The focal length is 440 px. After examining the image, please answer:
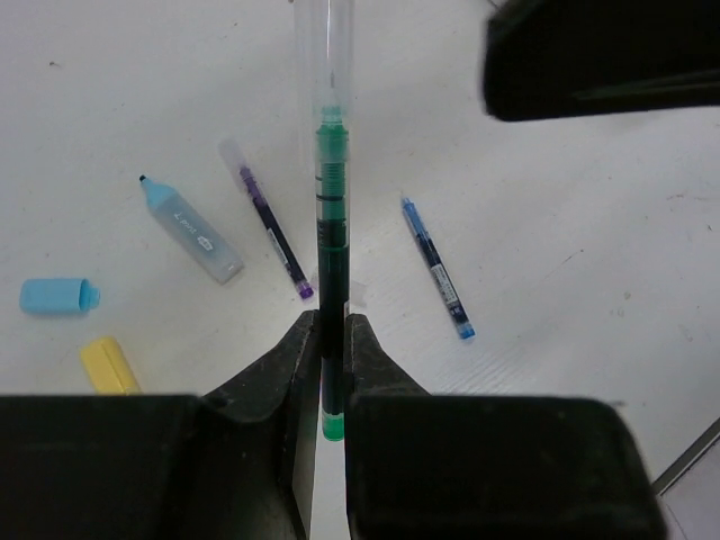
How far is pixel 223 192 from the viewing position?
0.339 m

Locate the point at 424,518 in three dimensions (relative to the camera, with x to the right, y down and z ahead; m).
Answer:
(0.005, 0.016, 0.029)

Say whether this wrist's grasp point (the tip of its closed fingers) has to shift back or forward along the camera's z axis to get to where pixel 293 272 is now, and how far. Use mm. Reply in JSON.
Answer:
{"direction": "forward", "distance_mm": 171}

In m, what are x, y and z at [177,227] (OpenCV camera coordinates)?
(-0.126, -0.033, 0.318)

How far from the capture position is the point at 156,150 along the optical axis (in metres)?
0.344

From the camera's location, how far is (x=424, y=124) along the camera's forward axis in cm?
36.7

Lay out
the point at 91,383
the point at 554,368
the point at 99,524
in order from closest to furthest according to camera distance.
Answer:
the point at 99,524 → the point at 91,383 → the point at 554,368

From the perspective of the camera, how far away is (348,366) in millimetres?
96

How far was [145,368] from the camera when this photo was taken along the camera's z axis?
30.2 cm

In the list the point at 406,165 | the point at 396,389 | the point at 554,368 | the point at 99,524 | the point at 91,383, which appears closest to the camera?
the point at 99,524

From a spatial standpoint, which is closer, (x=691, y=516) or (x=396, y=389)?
(x=396, y=389)

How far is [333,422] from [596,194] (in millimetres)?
320

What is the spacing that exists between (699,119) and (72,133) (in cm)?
53.1

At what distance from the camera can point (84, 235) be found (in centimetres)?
32.3

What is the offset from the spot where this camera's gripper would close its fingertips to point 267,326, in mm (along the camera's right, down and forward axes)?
(-55, 21, 166)

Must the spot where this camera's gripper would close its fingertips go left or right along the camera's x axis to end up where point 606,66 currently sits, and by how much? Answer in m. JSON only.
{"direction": "right", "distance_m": 0.039}

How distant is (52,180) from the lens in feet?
1.088

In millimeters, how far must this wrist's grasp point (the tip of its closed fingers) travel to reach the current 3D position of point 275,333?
174

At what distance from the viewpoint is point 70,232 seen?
32.2 centimetres

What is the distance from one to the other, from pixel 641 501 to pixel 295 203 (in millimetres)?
326

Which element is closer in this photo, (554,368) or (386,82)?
(554,368)

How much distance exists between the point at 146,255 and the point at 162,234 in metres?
0.019

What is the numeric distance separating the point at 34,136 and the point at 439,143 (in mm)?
320

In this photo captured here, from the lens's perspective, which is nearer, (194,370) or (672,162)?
(194,370)

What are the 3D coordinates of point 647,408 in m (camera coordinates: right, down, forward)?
(0.216, 0.098, 0.319)

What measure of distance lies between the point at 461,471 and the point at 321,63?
39.7cm

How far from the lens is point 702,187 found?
0.371m
